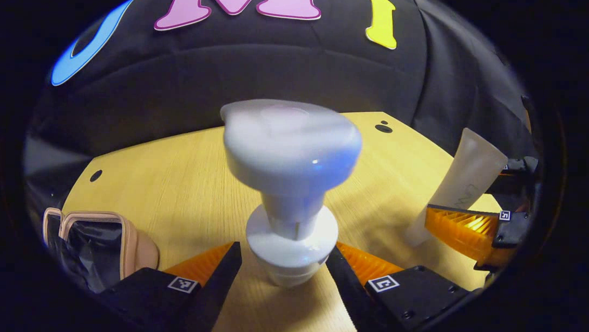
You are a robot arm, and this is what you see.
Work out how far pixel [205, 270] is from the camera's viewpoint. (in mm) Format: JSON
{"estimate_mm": 81}

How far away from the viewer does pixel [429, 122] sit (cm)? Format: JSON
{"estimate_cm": 66.0}

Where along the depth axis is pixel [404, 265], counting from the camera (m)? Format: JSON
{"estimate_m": 0.176}

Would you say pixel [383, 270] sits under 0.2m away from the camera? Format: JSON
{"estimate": true}

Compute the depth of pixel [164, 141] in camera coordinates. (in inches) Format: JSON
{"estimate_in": 15.4}

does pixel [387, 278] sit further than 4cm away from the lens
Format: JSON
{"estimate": true}

